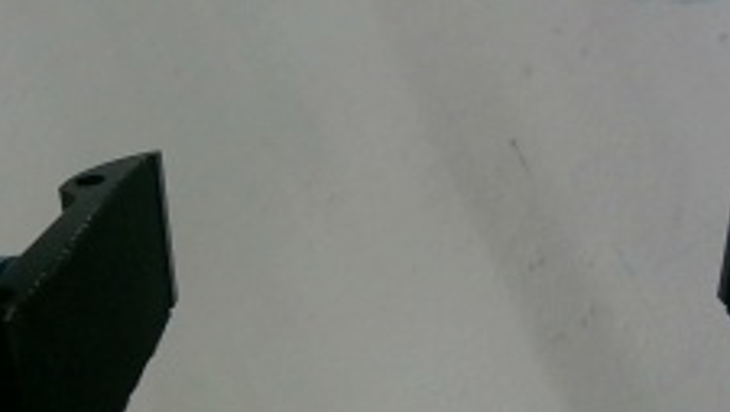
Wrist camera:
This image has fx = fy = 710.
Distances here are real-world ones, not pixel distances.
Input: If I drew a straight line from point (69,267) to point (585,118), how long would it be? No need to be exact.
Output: 9 inches.
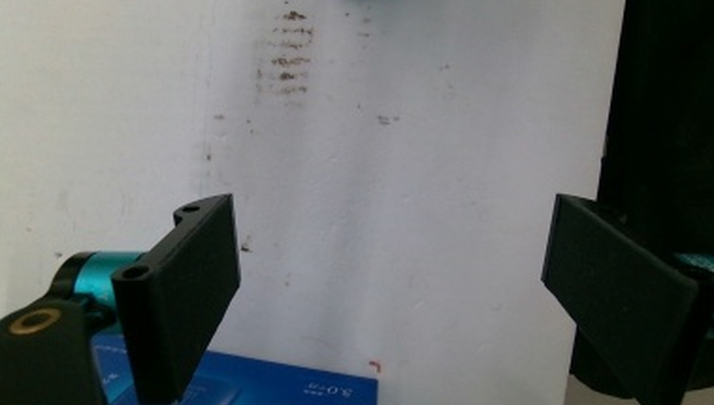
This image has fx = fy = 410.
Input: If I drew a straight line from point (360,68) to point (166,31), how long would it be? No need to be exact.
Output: 6 inches.
